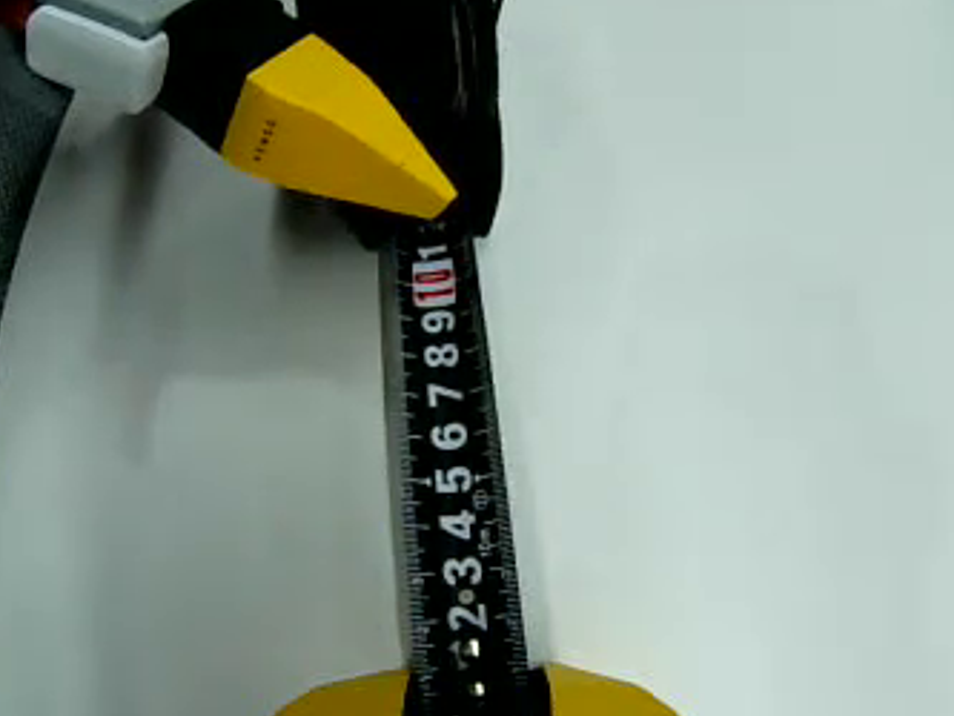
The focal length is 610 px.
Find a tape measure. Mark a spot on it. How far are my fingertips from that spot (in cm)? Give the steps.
Where the fingertips would meet: at (491, 642), depth ≈ 12.5 cm
Tape measure: at (465, 640), depth ≈ 10.6 cm
Forward = object depth - fingertip depth = 10.6 - 12.5 = -1.9 cm
Right of the fingertips ≈ -0.6 cm
Down from the fingertips ≈ -1.0 cm
Distance = √(forward² + right² + down²) = √((-1.9)² + (-0.6)² + (-1.0)²) = 2.2 cm
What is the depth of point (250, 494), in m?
0.140
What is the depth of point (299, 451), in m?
0.144
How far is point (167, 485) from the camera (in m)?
0.143
